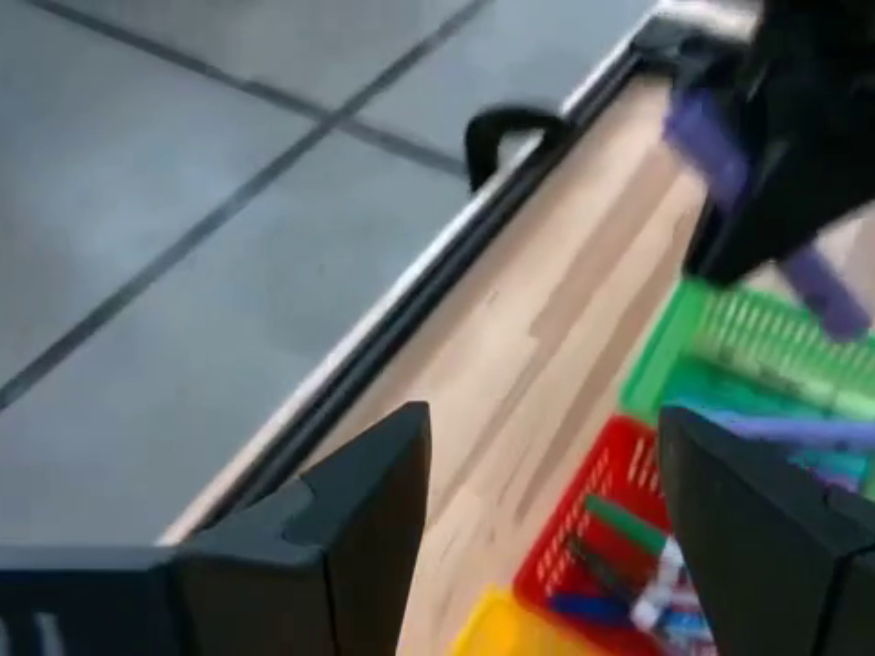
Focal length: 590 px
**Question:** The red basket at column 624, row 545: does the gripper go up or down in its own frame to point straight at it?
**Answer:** down

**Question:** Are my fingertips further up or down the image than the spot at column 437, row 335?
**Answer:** Down.

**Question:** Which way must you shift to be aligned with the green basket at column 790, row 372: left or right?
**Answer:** right

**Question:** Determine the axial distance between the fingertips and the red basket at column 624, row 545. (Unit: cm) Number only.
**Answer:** 16

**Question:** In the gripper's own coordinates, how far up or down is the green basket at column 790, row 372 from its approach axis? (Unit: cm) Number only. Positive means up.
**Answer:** -9

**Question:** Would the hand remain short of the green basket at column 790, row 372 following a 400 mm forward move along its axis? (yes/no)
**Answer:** No.

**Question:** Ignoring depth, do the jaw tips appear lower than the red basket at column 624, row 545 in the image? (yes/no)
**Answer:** No.

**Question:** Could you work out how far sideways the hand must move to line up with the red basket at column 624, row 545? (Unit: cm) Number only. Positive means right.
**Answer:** 5

